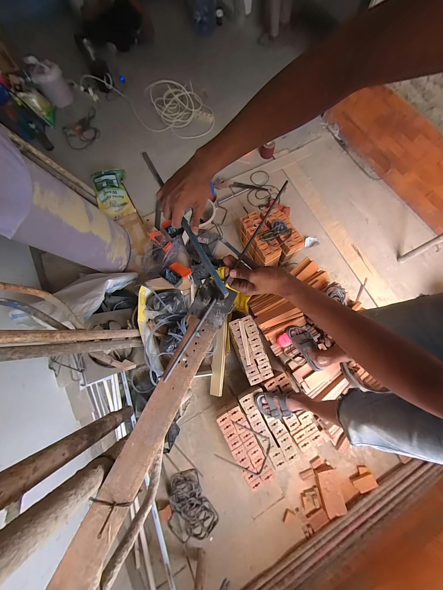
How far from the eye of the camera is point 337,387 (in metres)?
1.098

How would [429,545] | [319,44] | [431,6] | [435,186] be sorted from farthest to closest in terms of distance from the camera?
[435,186]
[429,545]
[319,44]
[431,6]

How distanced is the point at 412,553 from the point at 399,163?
2320mm

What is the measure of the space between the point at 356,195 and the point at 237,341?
1545 millimetres

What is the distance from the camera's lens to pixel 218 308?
0.448 meters

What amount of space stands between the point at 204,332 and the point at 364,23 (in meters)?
0.484

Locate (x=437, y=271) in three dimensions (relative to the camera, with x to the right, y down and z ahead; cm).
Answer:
(158.8, -17.0, 153.2)

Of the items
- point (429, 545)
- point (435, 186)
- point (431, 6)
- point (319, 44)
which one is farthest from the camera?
point (435, 186)

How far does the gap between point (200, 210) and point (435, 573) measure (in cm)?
172.4

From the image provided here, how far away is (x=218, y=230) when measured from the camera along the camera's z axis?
151.2 centimetres

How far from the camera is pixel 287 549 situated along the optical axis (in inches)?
41.14

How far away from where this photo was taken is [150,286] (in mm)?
1274

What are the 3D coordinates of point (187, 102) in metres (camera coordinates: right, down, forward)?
(-0.311, -1.779, 1.915)

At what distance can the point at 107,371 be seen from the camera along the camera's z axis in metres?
1.080

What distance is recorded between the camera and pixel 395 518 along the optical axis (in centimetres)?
105.1

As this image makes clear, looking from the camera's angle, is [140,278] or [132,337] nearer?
[132,337]

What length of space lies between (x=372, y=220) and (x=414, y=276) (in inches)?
20.32

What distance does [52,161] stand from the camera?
4.131ft

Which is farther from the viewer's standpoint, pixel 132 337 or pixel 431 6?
pixel 132 337

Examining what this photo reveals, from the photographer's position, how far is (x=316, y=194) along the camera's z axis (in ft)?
5.483

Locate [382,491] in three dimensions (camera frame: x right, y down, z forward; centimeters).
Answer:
(84.9, 103.7, 109.7)

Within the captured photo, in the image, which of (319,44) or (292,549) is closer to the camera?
(319,44)

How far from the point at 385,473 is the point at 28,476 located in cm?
159.8
